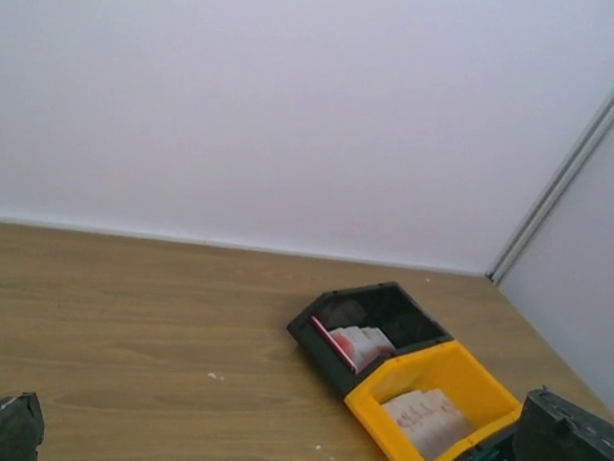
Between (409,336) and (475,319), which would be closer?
(409,336)

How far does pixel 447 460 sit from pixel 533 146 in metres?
0.622

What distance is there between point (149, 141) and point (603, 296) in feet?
2.599

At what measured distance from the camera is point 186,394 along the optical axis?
0.532 meters

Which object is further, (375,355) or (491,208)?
(491,208)

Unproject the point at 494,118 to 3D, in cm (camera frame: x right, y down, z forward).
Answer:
(30.7, -18.5, 86.0)

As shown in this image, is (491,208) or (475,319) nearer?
(475,319)

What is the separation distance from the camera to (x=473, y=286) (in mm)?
1009

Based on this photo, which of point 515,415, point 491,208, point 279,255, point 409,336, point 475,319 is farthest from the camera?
point 491,208

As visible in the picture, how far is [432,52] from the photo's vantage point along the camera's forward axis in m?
0.748

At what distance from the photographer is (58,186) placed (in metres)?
0.668

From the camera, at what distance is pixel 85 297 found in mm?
594

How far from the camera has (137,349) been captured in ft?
1.830

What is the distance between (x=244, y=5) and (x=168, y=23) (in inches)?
3.74

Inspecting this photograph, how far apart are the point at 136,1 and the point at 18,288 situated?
359mm

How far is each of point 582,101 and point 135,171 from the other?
29.62 inches

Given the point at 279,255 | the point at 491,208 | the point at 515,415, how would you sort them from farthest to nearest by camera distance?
the point at 491,208
the point at 279,255
the point at 515,415

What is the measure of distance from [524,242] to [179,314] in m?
0.733

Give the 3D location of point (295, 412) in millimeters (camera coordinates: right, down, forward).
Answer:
(-13, 206, 569)

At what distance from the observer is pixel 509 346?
86.6 cm

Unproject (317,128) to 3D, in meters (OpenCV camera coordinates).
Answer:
(0.014, -0.150, 0.755)

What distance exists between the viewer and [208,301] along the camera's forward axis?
0.672 m

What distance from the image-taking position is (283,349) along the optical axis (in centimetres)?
65.1
